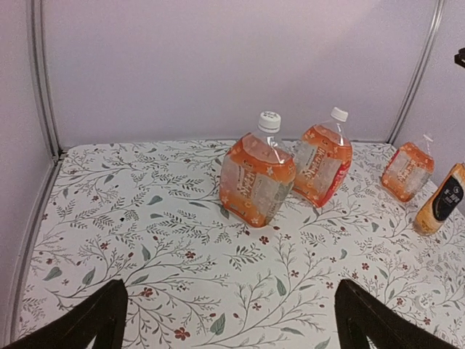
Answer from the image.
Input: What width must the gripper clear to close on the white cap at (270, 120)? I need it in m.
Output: I'd estimate 0.030 m.
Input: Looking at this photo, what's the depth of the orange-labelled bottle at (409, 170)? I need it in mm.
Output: It's 526 mm away.
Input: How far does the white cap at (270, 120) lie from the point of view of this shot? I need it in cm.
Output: I'd estimate 32.6 cm.
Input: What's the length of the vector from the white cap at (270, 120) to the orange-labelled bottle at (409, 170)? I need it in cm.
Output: About 46.0 cm apart.
